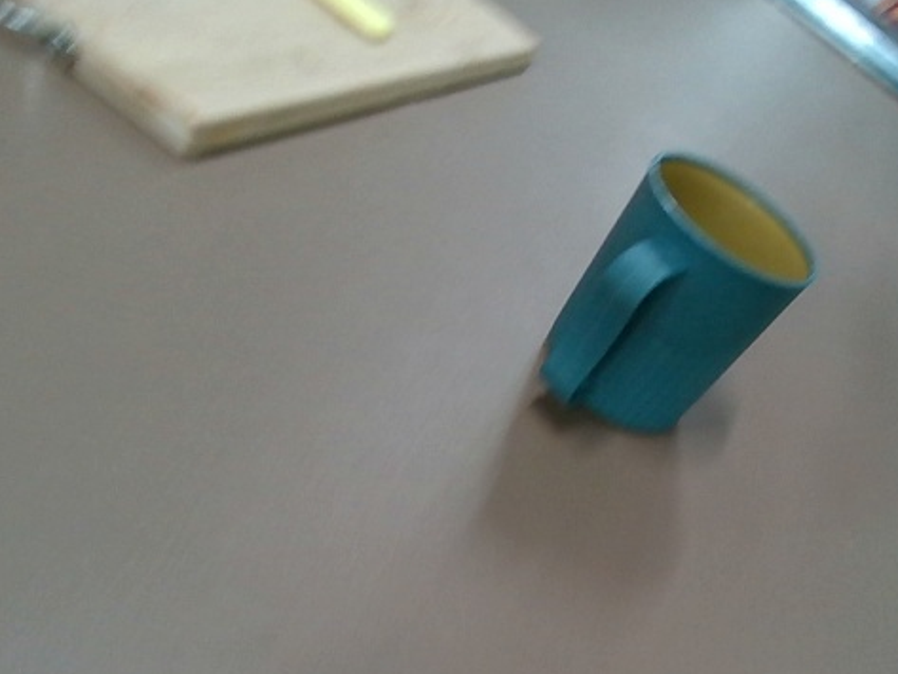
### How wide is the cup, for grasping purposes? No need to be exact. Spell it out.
Seventy-two millimetres.

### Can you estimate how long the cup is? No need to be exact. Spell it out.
One hundred eighteen millimetres.

